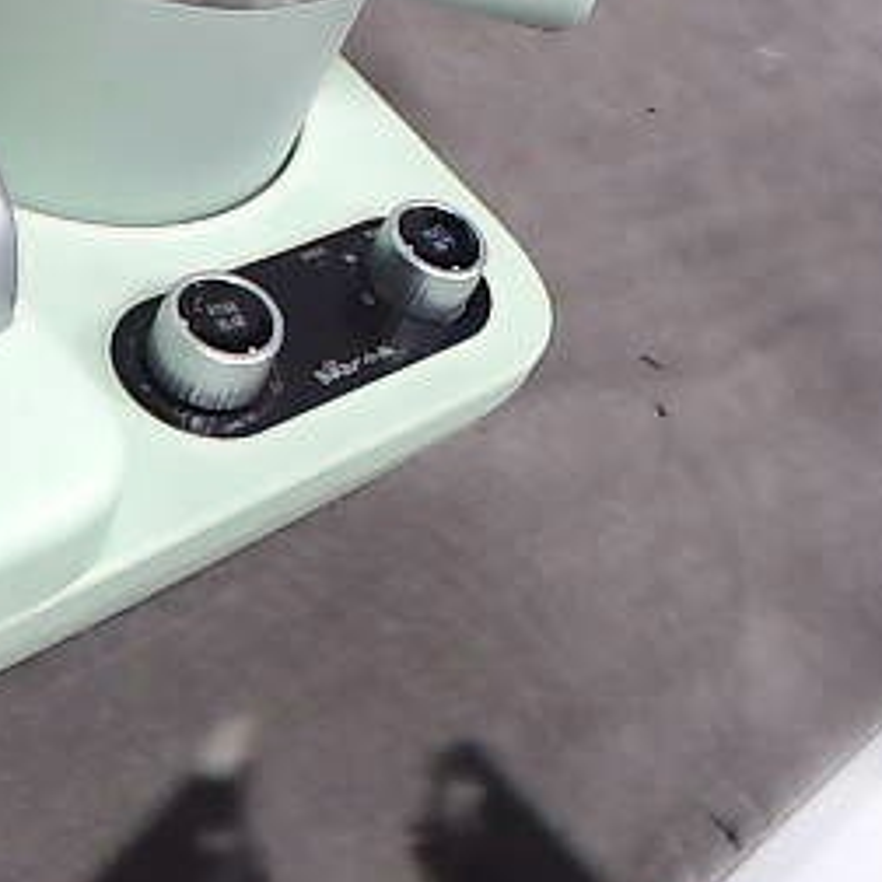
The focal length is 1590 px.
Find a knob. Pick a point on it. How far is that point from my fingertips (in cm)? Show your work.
Where the fingertips would meet: at (357, 799), depth ≈ 12.3 cm
Knob: at (215, 337), depth ≈ 41.1 cm
Ahead = object depth − fingertip depth = 41.1 − 12.3 = 28.8 cm
Right of the fingertips ≈ -3.5 cm
Down from the fingertips ≈ -5.0 cm
Distance = √(ahead² + right² + down²) = √(28.8² + (-3.5)² + (-5.0)²) = 29.4 cm
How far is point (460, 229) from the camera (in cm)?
47.5
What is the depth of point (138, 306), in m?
0.43
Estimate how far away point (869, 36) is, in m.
0.81
